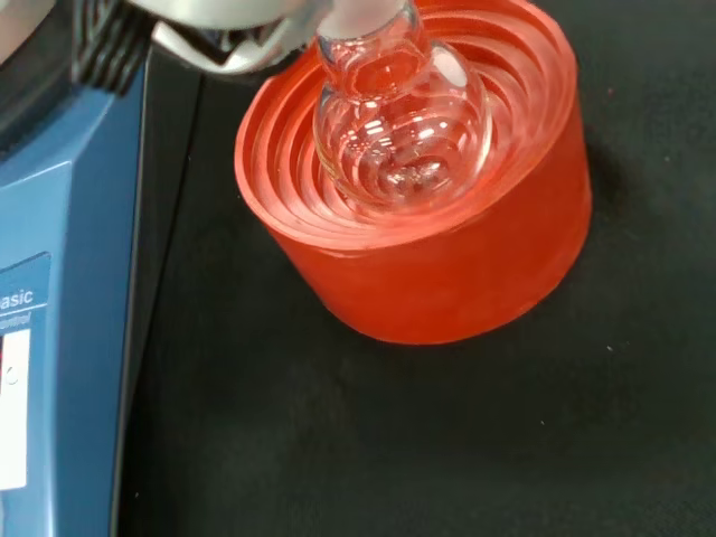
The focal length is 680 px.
### Which one is deeper in the image, the flask @ [397, 124] or the spot at pixel [212, 368]?
spot at pixel [212, 368]

### How far off is the spot at pixel [265, 435] from the flask @ [397, 124], in millimetres? A rough figure will do. Digits only.
95

### What's the camera depth reading for the spot at pixel [178, 391], in millimetres? A rough figure will do. Digits only.
214

### Camera-to-spot at pixel [637, 424] range, in millimetres? A rough figure will do. Digits only.
163

### distance camera the spot at pixel [265, 435]
Report lengths in millimetres. A rough figure will do. Digits only.
195

### I'd like the distance from the camera to the spot at pixel [416, 204]. Report lengths in millimetres. A rough figure will do. Digits only.
191

### In this image, is the spot at pixel [555, 273] over 430 mm away from the camera? Reply YES or NO.
NO

### So how far away from us is the spot at pixel [547, 87] in this picture, in millimetres? A rough figure will do. Digits only.
174

